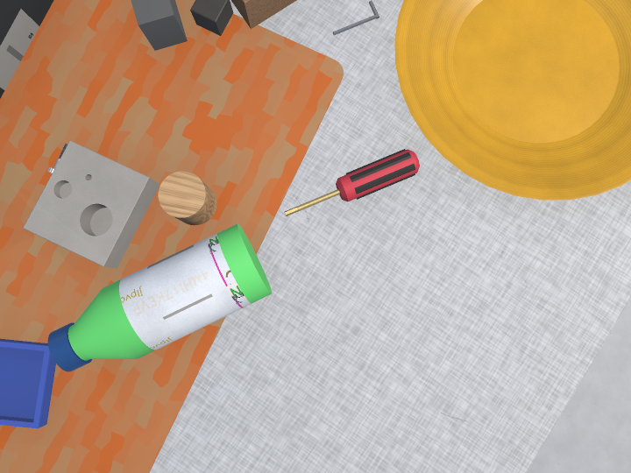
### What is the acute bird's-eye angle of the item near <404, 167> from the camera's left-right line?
23 degrees

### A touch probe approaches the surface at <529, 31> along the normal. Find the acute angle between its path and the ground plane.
90 degrees

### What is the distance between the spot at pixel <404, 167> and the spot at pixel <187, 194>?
15.5 centimetres

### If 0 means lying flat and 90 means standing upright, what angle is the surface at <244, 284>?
33 degrees

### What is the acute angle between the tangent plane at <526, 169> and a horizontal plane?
23 degrees

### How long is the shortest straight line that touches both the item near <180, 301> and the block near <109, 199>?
1.4 centimetres

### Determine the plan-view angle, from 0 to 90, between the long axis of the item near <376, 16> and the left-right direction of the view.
23 degrees

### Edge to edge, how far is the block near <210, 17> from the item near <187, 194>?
11.8 centimetres

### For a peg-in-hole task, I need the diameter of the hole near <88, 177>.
0.5 centimetres

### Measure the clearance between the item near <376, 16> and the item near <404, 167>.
10.7 centimetres

